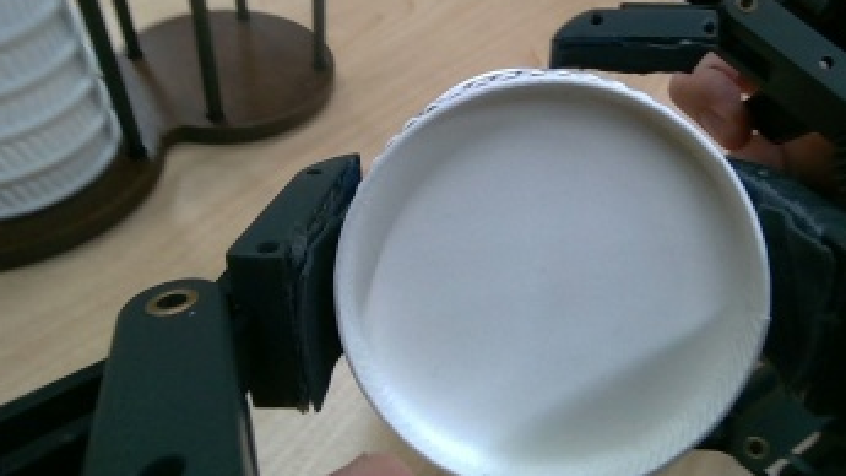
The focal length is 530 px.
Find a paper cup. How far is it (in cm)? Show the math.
Position in the image: (555, 273)
Opposite edges: (337, 273), (766, 273)
Span in the image = 766 - 337 = 429 px
True span ~ 6.3 cm
Depth = focal length * true span / span in the image = 530 * 6.3 / 429 = 7.8 cm
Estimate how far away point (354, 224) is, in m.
0.080
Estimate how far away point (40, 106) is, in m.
0.180
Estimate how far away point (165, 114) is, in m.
0.245
